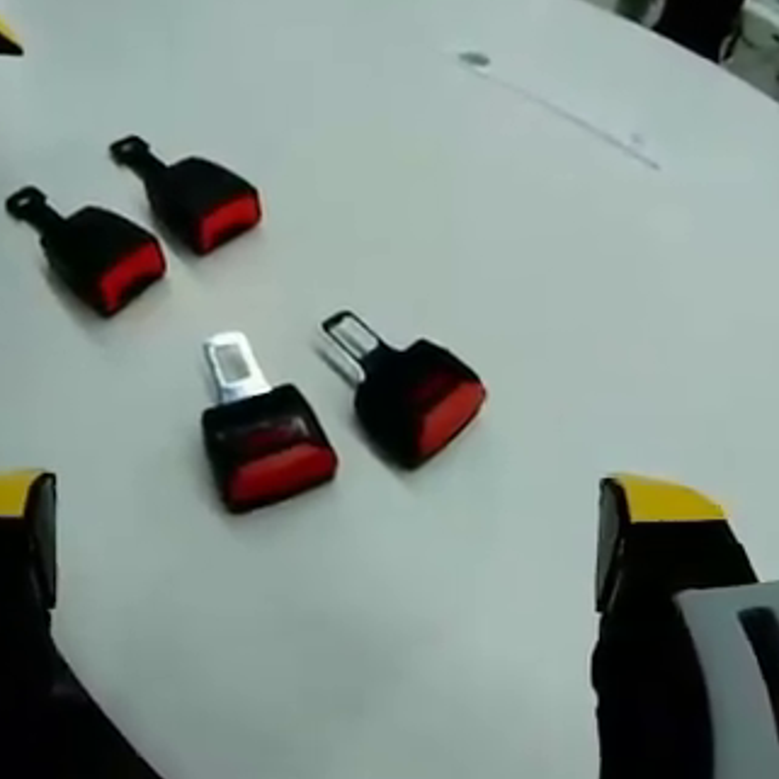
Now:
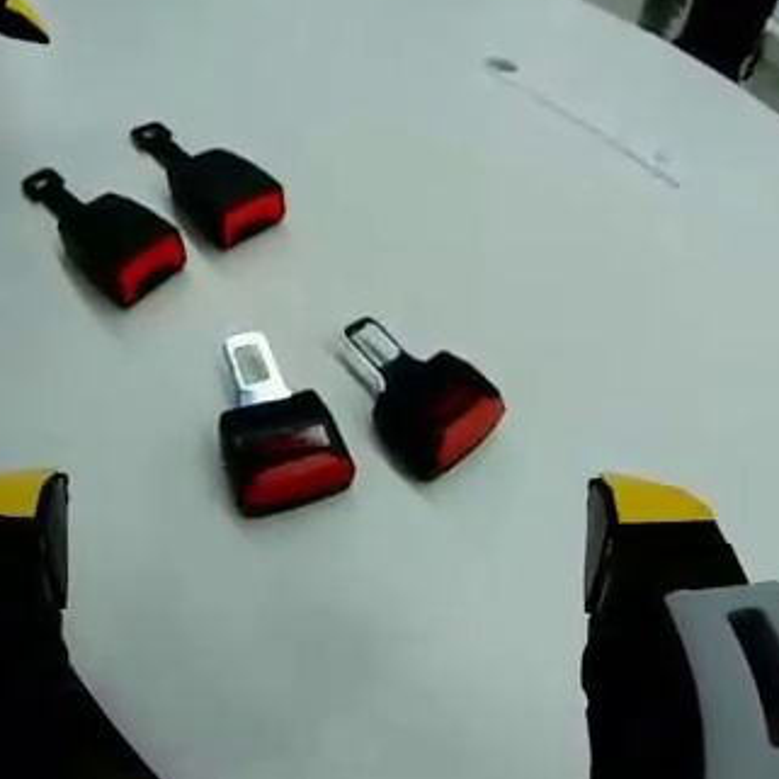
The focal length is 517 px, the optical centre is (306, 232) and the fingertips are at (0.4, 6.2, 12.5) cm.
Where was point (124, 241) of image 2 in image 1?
[106, 252]
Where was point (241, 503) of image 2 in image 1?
[226, 498]
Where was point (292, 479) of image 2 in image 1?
[274, 472]
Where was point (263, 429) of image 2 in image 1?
[244, 424]
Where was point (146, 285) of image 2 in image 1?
[128, 293]
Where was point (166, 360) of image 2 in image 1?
[149, 364]
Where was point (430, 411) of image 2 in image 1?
[410, 398]
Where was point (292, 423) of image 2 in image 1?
[271, 417]
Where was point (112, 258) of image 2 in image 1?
[94, 268]
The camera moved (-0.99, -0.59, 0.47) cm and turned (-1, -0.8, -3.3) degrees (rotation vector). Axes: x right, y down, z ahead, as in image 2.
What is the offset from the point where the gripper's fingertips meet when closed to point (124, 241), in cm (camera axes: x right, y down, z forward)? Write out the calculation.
Same point in image 1: (106, 252)
Lens distortion: too large to triangulate
Depth by eye ≈ 26.8 cm
Right of the camera ≈ -9.9 cm
Down from the camera ≈ 0.5 cm
Offset = (right, down, depth) - fingertips = (-9.9, 0.5, 26.8) - (0.4, 6.2, 12.5) = (-10.3, -5.7, 14.3) cm
Between the fingers? no
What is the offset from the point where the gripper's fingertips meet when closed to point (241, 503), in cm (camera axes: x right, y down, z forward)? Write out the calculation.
Same point in image 1: (226, 498)
Lens distortion: too large to triangulate
Depth by eye ≈ 19.3 cm
Right of the camera ≈ -2.7 cm
Down from the camera ≈ 11.3 cm
Offset = (right, down, depth) - fingertips = (-2.7, 11.3, 19.3) - (0.4, 6.2, 12.5) = (-3.1, 5.1, 6.8) cm
Between the fingers? no
